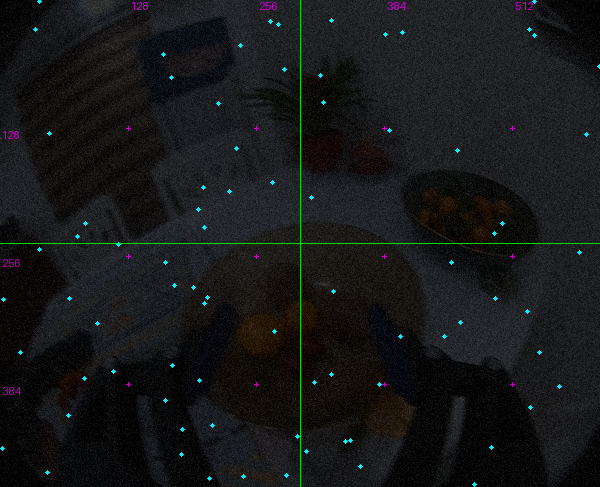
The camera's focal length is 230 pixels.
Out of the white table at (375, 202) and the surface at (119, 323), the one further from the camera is the white table at (375, 202).
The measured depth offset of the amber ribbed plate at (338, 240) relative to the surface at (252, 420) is 172 mm.
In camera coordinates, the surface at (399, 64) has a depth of 377 mm.
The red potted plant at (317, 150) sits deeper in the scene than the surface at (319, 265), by 263 mm.
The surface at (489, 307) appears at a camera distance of 234 mm.
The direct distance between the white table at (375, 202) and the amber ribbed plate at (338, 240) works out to 216 mm.
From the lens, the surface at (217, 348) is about 85 mm away.
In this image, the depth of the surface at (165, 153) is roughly 1487 mm.
